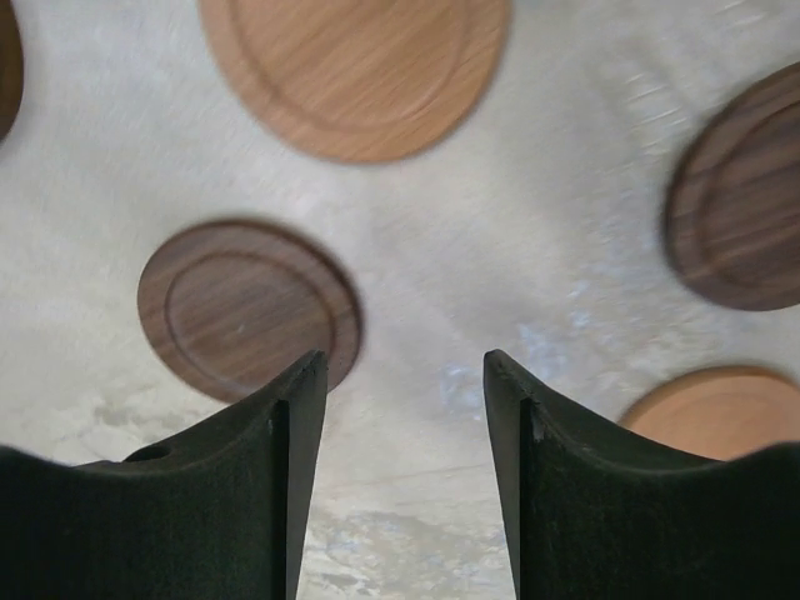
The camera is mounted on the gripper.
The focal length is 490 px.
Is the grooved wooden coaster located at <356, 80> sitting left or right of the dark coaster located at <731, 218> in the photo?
left
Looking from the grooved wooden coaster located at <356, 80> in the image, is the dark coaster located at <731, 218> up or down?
down
